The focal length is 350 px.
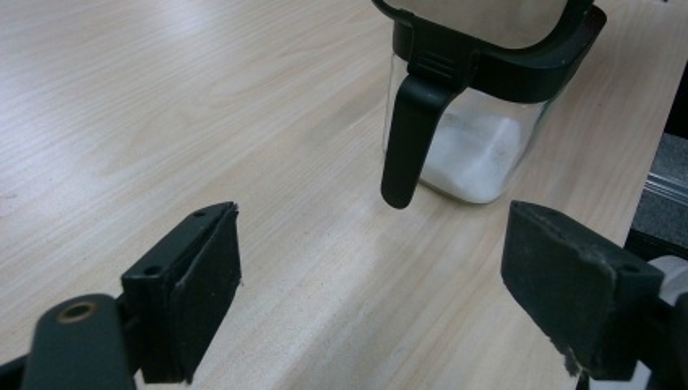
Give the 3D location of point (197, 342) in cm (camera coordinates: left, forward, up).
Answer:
(3.0, 7.1, -3.0)

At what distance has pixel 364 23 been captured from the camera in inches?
12.80

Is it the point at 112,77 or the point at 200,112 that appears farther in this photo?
the point at 112,77

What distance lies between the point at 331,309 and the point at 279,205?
0.06 metres

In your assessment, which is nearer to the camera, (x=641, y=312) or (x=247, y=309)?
(x=641, y=312)

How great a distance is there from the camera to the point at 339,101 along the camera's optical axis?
24.6 centimetres

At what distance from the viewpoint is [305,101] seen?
246 millimetres

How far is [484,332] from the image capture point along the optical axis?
144mm

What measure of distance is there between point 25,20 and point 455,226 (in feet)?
1.37

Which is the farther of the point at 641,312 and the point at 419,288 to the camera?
the point at 419,288

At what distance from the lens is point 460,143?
0.533 feet

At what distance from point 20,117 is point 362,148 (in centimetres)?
22.8

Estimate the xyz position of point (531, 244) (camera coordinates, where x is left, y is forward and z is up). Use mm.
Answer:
(-46, 86, -12)

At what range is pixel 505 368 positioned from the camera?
136mm

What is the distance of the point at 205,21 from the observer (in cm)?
32.6

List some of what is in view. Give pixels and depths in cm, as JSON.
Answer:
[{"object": "jar", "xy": [479, 153], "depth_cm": 16.3}]

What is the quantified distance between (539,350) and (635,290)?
9.3 cm

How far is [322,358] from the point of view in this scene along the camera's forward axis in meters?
0.14
